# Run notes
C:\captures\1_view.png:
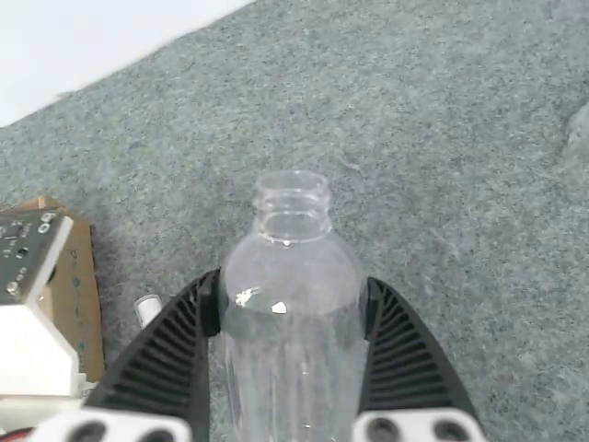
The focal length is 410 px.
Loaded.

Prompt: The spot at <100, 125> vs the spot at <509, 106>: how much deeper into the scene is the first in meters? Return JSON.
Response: {"value_m": 0.060}

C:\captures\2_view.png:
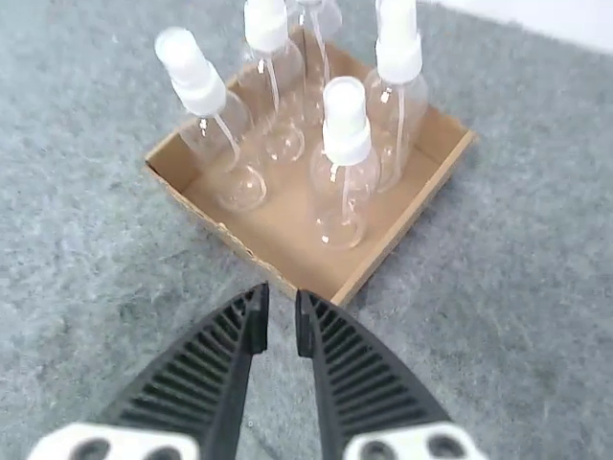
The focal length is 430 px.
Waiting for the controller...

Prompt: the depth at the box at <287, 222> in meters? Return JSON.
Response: {"value_m": 0.329}

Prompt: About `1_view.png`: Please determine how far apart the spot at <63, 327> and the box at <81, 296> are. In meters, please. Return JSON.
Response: {"value_m": 0.031}

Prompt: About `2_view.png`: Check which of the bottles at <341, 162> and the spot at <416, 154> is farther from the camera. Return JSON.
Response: {"value": "spot at <416, 154>"}

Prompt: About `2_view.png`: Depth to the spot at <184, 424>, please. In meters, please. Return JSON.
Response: {"value_m": 0.083}

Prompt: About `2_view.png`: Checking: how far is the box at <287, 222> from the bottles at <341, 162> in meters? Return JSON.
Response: {"value_m": 0.108}

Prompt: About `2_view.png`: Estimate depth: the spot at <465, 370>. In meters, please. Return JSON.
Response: {"value_m": 0.281}

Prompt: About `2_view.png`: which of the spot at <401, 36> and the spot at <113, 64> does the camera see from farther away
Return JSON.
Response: {"value": "spot at <113, 64>"}

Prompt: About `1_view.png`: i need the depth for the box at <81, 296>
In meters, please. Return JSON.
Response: {"value_m": 0.309}

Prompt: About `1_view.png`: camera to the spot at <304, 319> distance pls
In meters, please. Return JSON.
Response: {"value_m": 0.126}

